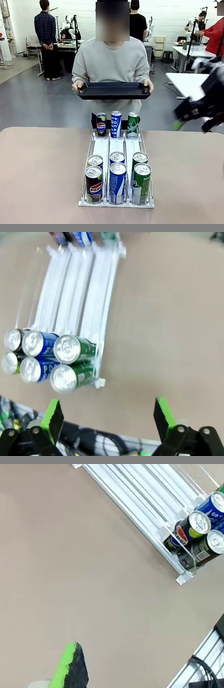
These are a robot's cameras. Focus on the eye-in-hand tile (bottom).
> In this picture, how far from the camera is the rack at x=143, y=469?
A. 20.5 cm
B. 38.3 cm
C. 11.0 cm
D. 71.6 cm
D. 71.6 cm
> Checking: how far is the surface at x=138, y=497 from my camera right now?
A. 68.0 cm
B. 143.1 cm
A. 68.0 cm
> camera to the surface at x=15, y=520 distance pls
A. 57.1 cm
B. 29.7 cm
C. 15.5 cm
A. 57.1 cm
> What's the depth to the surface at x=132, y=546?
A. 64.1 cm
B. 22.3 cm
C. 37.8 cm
A. 64.1 cm
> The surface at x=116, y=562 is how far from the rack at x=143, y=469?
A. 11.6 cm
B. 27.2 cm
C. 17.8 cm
B. 27.2 cm
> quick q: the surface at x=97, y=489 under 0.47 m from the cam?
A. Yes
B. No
B. No
